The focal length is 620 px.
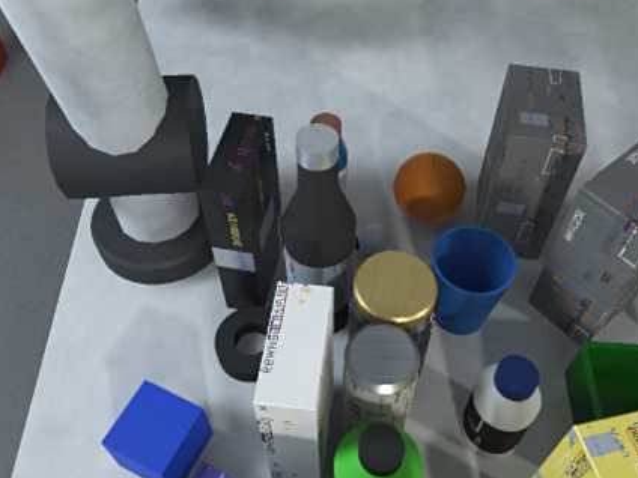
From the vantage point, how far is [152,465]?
47.2 cm

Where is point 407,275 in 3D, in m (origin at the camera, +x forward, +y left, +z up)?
(0.476, -0.067, -0.028)

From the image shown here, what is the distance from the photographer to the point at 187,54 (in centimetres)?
85.3

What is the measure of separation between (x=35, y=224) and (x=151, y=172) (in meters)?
1.283

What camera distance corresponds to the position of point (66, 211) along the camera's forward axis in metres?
1.678

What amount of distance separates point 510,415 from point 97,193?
0.381 m

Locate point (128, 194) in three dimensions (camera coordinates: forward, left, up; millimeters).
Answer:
(547, 167, 40)

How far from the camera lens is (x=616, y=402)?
0.546 m

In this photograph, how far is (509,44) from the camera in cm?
85.7

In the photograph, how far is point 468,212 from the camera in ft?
2.223

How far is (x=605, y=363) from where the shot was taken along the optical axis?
1.795 ft

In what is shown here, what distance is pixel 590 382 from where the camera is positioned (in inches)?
20.03
